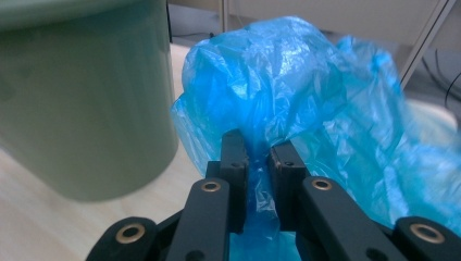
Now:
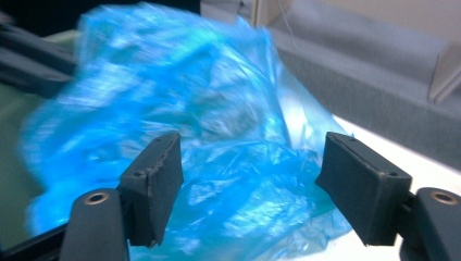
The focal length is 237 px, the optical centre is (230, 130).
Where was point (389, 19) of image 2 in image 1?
[339, 28]
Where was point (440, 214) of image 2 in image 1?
on the gripper
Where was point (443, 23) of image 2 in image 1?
[382, 27]
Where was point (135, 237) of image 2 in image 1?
on the gripper
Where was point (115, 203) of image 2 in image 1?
on the gripper
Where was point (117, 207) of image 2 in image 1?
on the gripper
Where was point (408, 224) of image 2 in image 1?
on the gripper
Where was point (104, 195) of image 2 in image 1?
on the gripper
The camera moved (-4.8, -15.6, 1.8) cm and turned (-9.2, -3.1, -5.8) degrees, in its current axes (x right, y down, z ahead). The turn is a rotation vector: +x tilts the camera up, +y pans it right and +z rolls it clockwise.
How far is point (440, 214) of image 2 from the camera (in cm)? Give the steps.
Match in image 1: it moves with the camera, so can't triangulate
Depth by eye: about 5.5 cm
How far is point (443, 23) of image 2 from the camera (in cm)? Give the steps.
Match in image 1: (382, 27)
Lens distortion: small
Corrected for the turn = (382, 27) rotated by (9.2, 3.1, 5.8) degrees = (428, -8)
Parallax in y = -8 - 23 = -31 px
Pixels from centre = -8 - 130 = -138 px
Depth = (focal length * move down - pixels from centre * move ahead) / parallax = (237 * (-15.6) - (-138) * 1.8) / (-31) = (-3697.2 - (-248.4)) / (-31) = -3448.8 / (-31) = 111.3 cm
